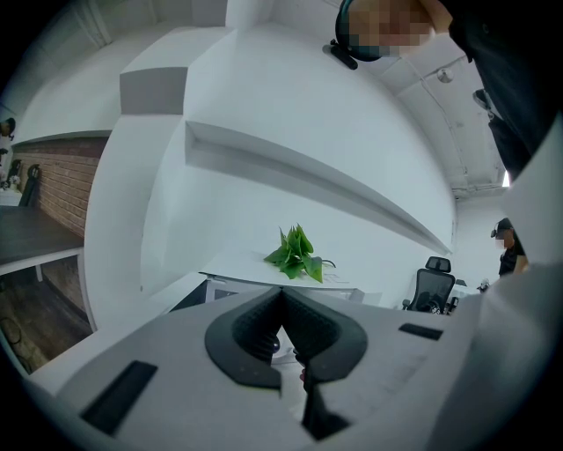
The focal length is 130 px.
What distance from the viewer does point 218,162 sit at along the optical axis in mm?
606

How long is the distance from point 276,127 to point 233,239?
572 mm

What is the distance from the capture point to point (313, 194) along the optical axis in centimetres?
76.3

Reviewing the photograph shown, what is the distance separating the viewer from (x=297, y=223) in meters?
0.737

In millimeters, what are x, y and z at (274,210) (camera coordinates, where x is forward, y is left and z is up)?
(696, 39, 74)

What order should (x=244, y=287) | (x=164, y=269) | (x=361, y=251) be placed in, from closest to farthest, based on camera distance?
(x=244, y=287), (x=164, y=269), (x=361, y=251)

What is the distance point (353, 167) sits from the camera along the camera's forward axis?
653mm

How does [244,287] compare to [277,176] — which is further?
[277,176]

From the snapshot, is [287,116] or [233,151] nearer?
[287,116]

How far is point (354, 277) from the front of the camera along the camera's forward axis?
887 millimetres

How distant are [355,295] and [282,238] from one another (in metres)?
0.243

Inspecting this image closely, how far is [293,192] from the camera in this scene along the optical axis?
2.380ft

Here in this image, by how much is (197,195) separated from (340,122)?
0.888 metres

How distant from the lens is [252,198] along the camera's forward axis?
66.1 cm

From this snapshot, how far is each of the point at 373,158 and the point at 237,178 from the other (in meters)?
0.846

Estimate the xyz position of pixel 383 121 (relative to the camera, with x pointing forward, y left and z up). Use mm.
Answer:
(786, -860, 872)

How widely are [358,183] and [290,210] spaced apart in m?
0.433

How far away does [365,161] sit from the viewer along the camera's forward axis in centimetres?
68.3

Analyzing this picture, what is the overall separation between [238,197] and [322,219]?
496mm

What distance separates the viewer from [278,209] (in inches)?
27.66

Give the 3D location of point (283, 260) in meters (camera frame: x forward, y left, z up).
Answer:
(0.340, -0.006, -0.095)

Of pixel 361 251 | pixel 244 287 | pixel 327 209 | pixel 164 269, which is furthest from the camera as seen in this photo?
pixel 361 251
